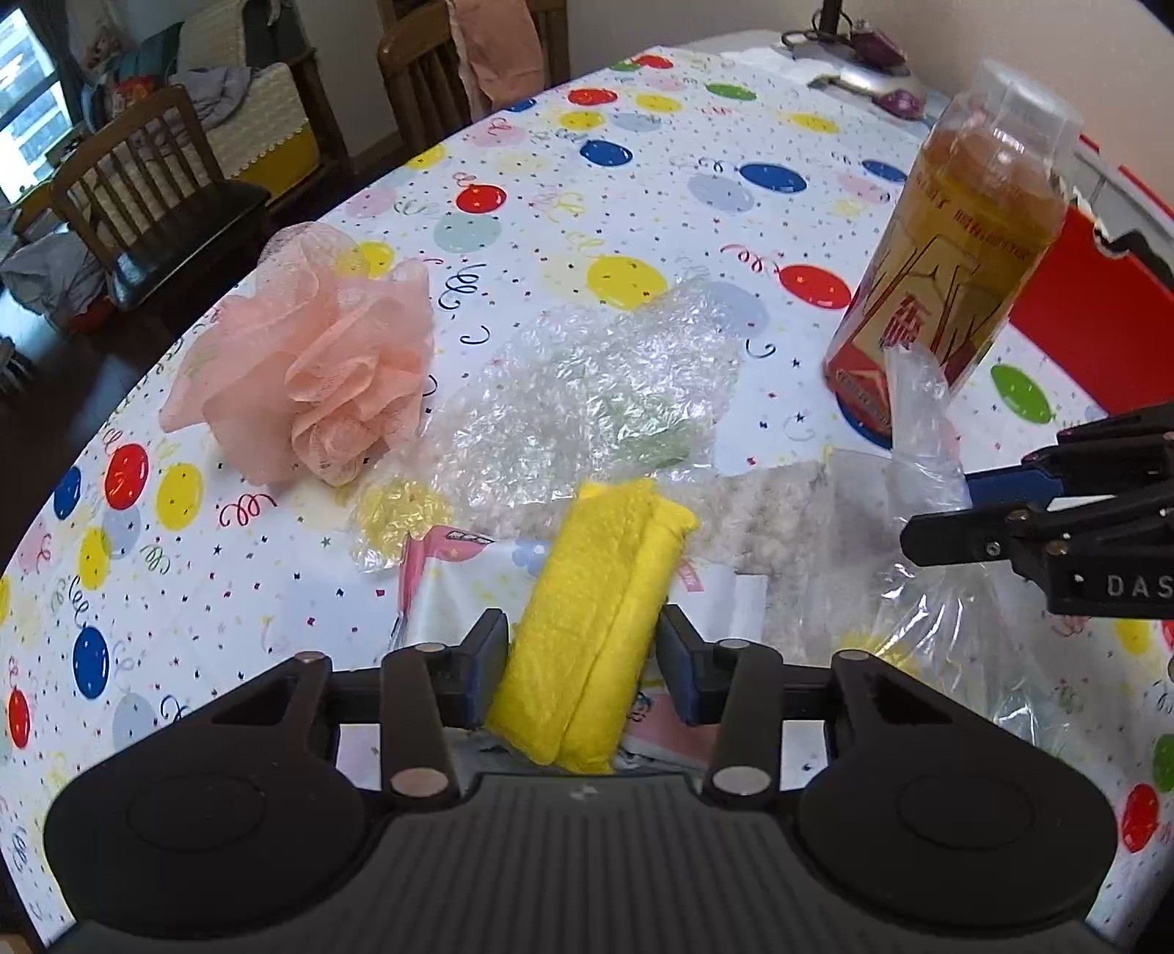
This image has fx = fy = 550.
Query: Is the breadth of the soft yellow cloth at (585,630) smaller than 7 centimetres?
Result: yes
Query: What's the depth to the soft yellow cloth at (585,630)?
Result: 14.8 centimetres
